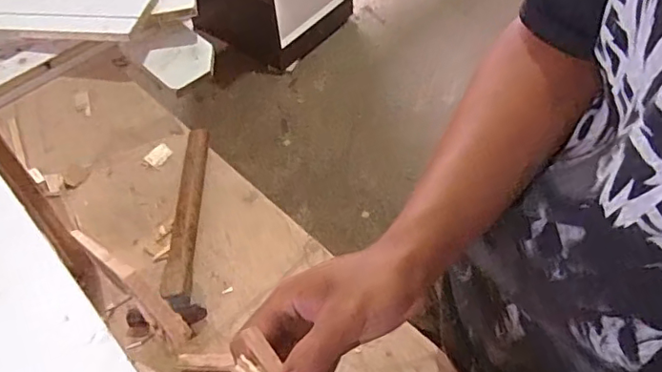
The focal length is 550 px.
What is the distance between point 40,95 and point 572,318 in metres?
0.857

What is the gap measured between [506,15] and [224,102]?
3.593 ft

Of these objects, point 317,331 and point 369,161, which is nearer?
point 317,331

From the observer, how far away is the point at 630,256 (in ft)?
1.097

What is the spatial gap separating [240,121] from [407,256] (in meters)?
1.453

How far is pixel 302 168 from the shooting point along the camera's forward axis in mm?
1725

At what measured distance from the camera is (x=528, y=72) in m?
0.419

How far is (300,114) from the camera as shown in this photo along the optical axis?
180.1 centimetres

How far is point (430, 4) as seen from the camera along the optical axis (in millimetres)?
2072

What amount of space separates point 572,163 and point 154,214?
56.8 centimetres

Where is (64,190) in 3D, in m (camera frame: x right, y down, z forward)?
(-0.381, 0.006, 0.783)

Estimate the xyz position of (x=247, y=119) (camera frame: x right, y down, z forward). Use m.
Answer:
(-0.266, -0.212, 1.750)

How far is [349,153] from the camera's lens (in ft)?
5.813

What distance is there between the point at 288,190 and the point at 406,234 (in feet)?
4.349

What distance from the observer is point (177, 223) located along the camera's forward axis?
0.732 meters

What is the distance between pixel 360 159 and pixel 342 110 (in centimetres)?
19.6

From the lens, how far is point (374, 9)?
2.021 m

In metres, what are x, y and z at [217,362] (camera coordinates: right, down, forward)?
(-0.127, 0.197, 0.612)

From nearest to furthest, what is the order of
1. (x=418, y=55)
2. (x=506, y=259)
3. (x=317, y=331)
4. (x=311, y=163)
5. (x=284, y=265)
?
1. (x=317, y=331)
2. (x=506, y=259)
3. (x=284, y=265)
4. (x=311, y=163)
5. (x=418, y=55)

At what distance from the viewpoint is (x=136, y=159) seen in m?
0.818

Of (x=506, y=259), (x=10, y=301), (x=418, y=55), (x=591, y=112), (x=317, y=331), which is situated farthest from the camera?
(x=418, y=55)

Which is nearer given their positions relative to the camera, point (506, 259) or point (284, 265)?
point (506, 259)

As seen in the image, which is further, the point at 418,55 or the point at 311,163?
the point at 418,55
